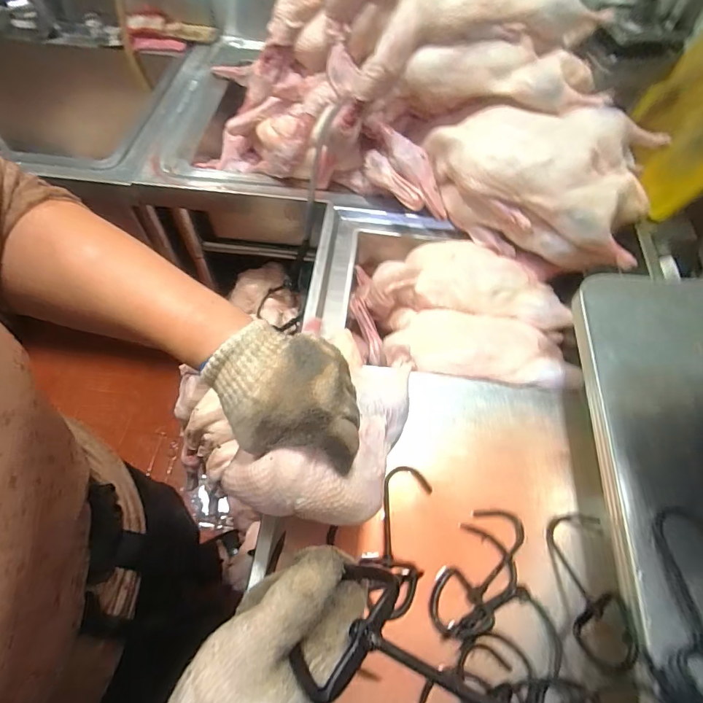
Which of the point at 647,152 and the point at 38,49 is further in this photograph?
the point at 38,49

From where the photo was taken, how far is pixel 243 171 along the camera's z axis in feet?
2.623

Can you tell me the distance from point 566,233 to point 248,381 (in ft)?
1.771

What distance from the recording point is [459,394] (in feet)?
1.842

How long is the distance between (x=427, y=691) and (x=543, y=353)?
43.1 cm

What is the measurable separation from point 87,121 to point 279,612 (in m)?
1.471

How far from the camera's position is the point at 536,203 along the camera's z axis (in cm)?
59.5

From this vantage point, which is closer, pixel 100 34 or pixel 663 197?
pixel 663 197

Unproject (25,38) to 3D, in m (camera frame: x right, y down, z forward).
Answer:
(-0.811, -0.779, 1.028)

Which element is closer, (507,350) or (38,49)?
(507,350)

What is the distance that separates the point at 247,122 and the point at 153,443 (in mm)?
966

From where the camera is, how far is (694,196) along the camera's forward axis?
0.663 m

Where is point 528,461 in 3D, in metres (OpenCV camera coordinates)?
(0.223, 0.138, 0.522)

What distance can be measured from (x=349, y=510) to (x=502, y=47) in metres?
0.660

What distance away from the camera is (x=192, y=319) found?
0.970 feet

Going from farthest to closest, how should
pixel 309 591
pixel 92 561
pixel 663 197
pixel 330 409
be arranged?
1. pixel 663 197
2. pixel 92 561
3. pixel 330 409
4. pixel 309 591

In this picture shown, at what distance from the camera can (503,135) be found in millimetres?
611

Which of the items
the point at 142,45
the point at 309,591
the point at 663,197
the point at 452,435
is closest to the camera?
the point at 309,591

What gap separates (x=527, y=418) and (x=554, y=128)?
0.409m

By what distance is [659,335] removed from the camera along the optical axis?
0.501m

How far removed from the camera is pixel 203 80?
954mm

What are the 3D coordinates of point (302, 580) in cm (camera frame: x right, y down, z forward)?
(-2.6, 11.9, 21.5)

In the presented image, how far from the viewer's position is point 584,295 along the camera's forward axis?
0.534m
